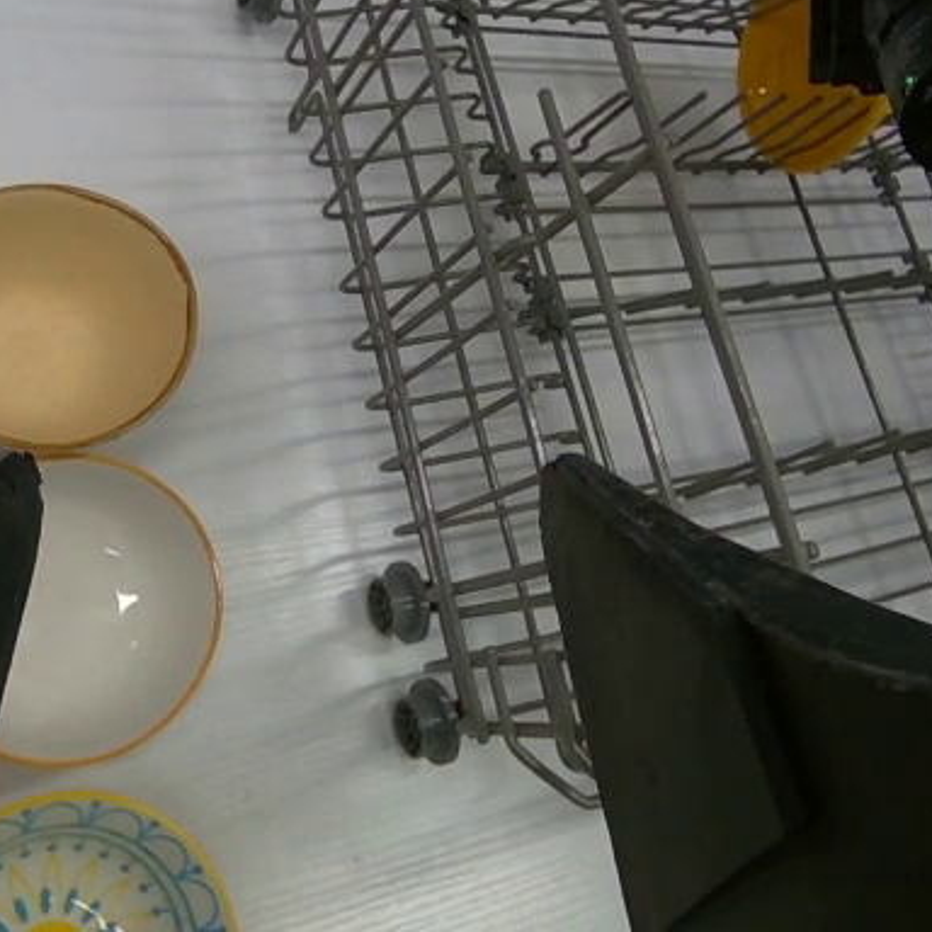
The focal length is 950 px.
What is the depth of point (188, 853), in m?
0.327
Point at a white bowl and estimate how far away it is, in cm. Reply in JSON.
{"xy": [120, 627], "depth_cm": 39.2}
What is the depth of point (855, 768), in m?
0.062
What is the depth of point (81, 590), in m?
0.390
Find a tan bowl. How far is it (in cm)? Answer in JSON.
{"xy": [44, 299], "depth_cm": 41.6}
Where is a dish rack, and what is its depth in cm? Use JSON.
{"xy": [826, 362], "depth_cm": 58.1}
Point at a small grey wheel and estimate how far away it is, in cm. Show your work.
Position in the image: (423, 714)
Edge pixels: (427, 678), (427, 758)
Size in pixels = 758 - 678 = 80 px
Actual size ≈ 3.2 cm
Distance = focal length × actual size / size in pixels = 950 × 3.2 / 80 = 38.0 cm
